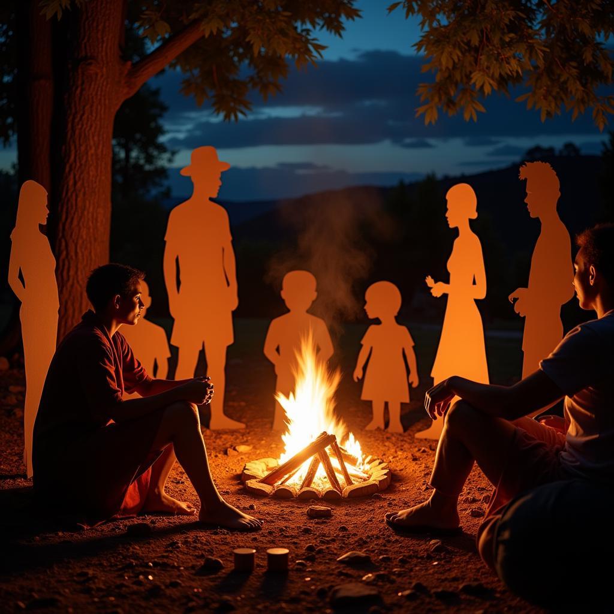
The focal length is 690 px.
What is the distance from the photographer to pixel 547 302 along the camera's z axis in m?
6.77

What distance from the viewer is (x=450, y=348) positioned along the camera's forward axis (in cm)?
743

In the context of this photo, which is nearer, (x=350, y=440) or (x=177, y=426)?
(x=177, y=426)

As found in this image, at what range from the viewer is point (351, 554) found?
412 centimetres

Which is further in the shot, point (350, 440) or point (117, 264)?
point (350, 440)

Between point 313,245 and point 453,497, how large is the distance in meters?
7.43

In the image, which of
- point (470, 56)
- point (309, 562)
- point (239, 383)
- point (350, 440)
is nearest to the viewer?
point (309, 562)

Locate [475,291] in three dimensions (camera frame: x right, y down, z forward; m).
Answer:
(1.79, -0.16, 7.38)

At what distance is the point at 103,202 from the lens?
834cm

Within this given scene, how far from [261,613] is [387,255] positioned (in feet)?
77.1

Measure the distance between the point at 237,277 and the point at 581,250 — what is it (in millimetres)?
21007

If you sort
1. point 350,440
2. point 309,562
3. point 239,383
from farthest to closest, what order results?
point 239,383
point 350,440
point 309,562

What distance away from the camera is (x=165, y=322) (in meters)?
22.1

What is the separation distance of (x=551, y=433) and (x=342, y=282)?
529 cm

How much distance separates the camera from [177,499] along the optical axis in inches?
210

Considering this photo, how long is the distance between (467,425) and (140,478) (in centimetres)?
236

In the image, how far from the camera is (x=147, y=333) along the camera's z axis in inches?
318

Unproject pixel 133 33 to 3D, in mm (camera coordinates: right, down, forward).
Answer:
(-5039, -7946, 20172)

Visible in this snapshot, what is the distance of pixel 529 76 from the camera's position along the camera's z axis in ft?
30.2

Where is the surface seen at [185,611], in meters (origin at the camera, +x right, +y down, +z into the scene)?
(-0.60, 1.50, 3.42)

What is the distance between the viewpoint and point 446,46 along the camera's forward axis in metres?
8.57

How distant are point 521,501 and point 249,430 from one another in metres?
4.97

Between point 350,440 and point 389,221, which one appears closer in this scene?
point 350,440
